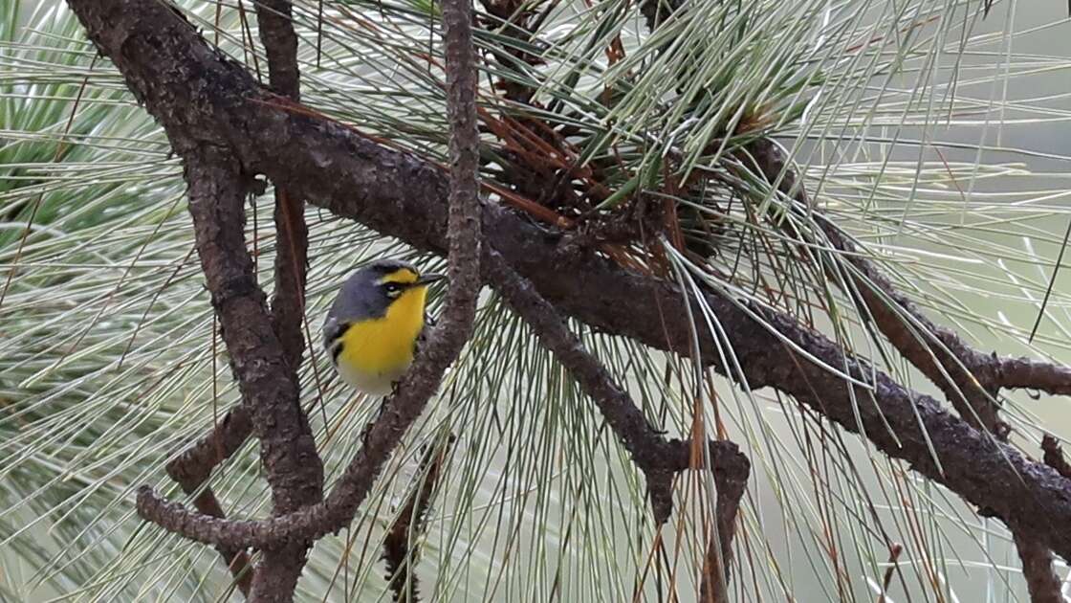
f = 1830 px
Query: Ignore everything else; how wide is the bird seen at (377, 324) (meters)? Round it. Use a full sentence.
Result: Measured across, the bird seen at (377, 324) comes to 0.05 meters.
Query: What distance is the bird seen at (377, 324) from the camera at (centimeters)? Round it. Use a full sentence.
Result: The bird seen at (377, 324) lies at roughly 99 centimeters from the camera.
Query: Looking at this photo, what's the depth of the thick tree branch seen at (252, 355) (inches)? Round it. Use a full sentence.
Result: The thick tree branch seen at (252, 355) appears at a camera distance of 30 inches.
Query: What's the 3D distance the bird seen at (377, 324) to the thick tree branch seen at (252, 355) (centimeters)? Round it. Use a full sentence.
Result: The distance from the bird seen at (377, 324) to the thick tree branch seen at (252, 355) is 22 centimeters.
